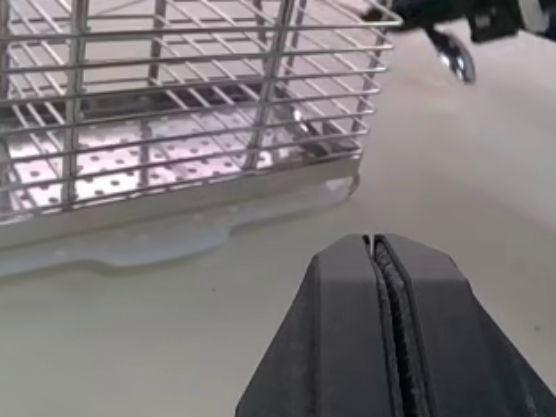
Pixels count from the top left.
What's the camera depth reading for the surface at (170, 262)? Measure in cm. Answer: 26.5
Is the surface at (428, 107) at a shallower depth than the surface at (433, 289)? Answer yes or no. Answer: No
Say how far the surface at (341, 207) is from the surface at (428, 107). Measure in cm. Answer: 14.2
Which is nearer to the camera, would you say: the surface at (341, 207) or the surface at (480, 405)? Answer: surface at (480, 405)
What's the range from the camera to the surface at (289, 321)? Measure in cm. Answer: 7.8
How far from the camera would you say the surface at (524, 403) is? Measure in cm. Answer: 6.5
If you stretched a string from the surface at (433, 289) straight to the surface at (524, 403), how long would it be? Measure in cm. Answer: 1.6
